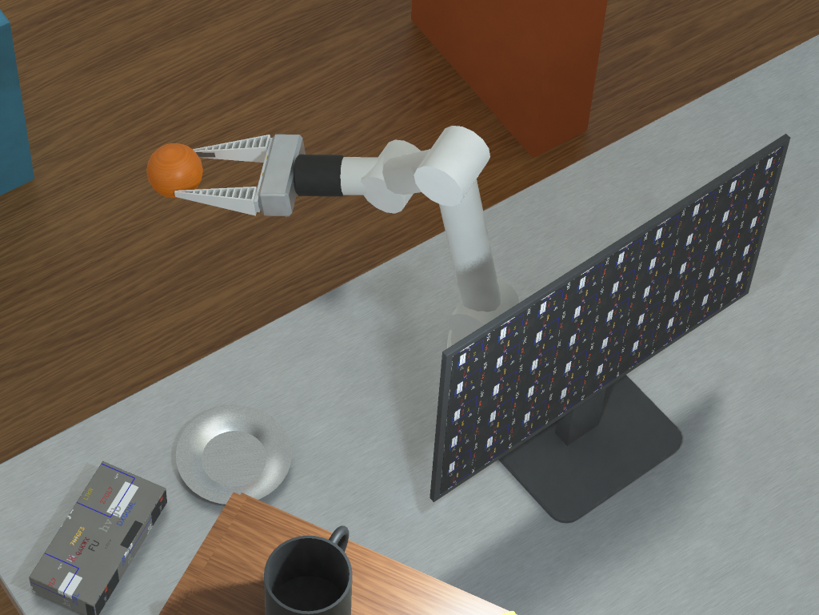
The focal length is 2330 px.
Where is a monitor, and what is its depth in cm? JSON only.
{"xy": [585, 343], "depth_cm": 283.8}
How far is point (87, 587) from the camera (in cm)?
288.8
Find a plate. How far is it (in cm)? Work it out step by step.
Location: (233, 453)
Endpoints: (176, 462), (291, 445)
Apparent span = √((291 - 176)² + (462 - 445)²) = 116 px
Physical span ≈ 15.1 cm
Depth = focal length · physical span / apparent span = 2330 · 15.1 / 116 = 303.3 cm
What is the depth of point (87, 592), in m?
2.88
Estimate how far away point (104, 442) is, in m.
3.05
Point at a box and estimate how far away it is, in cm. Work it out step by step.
Location: (98, 540)
Endpoints: (59, 603), (137, 475)
Apparent span = √((137 - 59)² + (603 - 475)²) = 150 px
Physical span ≈ 19.3 cm
Depth = focal length · physical span / apparent span = 2330 · 19.3 / 150 = 299.8 cm
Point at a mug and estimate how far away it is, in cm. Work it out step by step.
Location: (309, 576)
Endpoints: (265, 570), (351, 570)
Apparent span = 351 - 265 = 86 px
Physical span ≈ 8.6 cm
Depth = focal length · physical span / apparent span = 2330 · 8.6 / 86 = 233.0 cm
